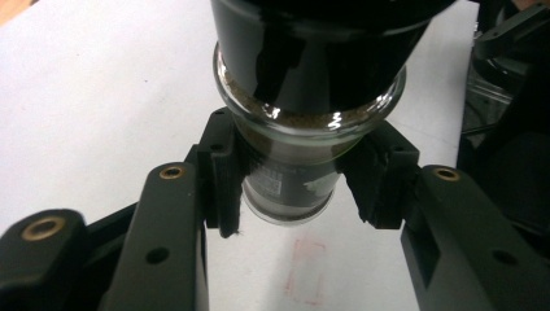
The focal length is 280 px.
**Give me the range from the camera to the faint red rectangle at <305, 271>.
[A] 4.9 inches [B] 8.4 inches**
B

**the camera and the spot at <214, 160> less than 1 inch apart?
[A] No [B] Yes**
A

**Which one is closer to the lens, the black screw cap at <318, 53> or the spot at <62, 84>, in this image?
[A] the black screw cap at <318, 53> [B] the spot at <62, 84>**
A

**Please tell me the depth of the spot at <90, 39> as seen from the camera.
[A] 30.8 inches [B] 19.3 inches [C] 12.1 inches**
C

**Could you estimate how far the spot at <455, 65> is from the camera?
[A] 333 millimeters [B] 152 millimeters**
A

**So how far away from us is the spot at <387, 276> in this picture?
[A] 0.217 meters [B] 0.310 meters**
A

